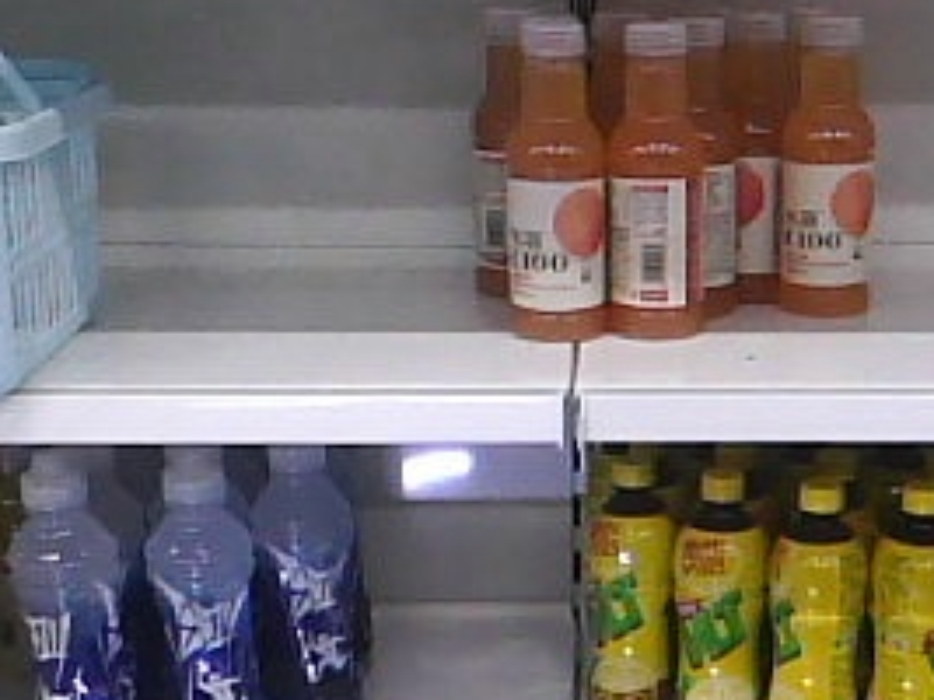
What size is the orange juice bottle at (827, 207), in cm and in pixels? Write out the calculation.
Real span: about 19.8 cm
Edges: (827, 15), (827, 316)
Span in pixels = 316 - 15 = 301 px
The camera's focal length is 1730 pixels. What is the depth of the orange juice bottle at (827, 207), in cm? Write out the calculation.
Depth = focal length * real span / span in pixels = 1730 * 19.8 / 301 = 113.8 cm
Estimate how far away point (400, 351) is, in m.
1.12
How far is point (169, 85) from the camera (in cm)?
130.6
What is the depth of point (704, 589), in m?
1.19
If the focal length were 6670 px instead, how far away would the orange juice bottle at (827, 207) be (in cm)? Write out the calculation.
Depth = focal length * real span / span in pixels = 6670 * 19.8 / 301 = 438.8 cm
